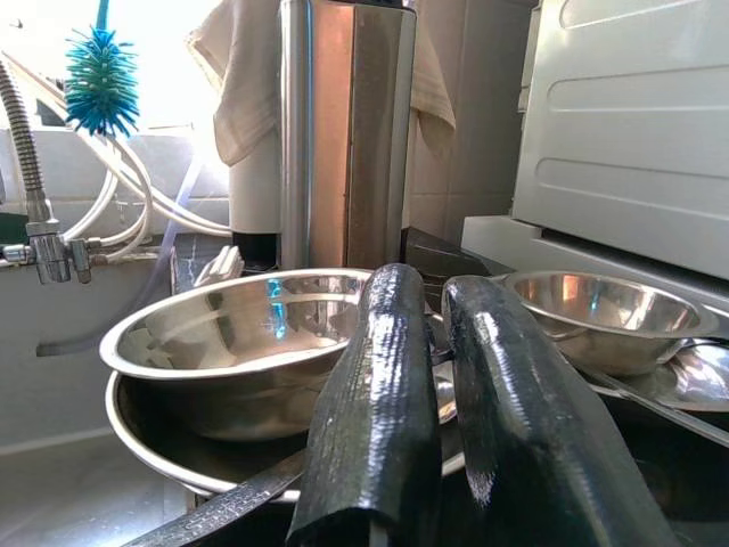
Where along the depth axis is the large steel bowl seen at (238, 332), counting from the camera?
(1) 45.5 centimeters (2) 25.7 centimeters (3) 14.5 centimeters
2
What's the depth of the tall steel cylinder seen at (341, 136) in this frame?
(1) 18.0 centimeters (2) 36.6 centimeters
2
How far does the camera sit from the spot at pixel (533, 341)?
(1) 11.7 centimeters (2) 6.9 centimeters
2
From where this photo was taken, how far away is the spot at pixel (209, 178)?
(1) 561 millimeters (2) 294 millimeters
1
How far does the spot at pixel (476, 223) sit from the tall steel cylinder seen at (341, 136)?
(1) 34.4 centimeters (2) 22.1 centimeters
1
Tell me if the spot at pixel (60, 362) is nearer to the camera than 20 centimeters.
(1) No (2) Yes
1
